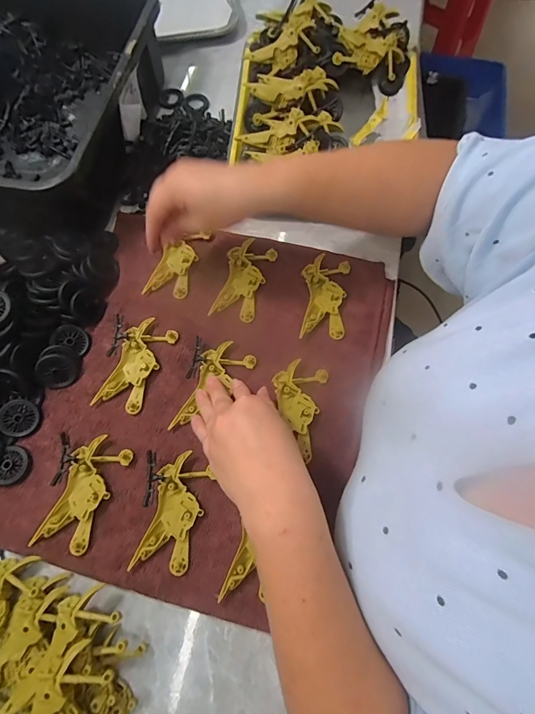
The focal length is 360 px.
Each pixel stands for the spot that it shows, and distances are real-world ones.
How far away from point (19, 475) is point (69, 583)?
11.1cm

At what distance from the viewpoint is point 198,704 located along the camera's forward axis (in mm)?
295

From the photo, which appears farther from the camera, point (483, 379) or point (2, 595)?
point (2, 595)

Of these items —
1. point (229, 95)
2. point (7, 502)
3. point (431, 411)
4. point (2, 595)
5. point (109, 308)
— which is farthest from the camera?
point (229, 95)

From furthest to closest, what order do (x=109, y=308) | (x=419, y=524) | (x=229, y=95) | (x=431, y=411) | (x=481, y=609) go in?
(x=229, y=95), (x=109, y=308), (x=431, y=411), (x=419, y=524), (x=481, y=609)

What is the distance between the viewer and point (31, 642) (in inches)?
11.26

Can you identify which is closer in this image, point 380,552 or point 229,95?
point 380,552

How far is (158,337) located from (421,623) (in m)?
0.331

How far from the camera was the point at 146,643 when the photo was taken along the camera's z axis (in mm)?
306

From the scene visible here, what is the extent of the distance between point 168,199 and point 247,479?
251 mm

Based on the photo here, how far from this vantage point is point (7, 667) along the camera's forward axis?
28.1 cm

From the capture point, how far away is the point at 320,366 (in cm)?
38.6

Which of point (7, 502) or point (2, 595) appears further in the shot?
point (7, 502)

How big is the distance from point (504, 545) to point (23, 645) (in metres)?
0.357

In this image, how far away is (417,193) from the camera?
34.4 cm

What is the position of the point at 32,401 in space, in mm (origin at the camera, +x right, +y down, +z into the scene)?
(-243, 46, 370)

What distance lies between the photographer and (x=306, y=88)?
46.3cm

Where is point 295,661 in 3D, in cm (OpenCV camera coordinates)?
(1.8, 19.2, 22.7)

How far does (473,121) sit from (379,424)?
175.1 cm

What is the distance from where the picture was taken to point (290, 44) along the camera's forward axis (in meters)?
0.503

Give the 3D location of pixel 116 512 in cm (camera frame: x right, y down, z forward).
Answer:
(-14.2, 14.6, 33.8)

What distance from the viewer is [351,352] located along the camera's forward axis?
15.32 inches

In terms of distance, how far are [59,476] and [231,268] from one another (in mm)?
277
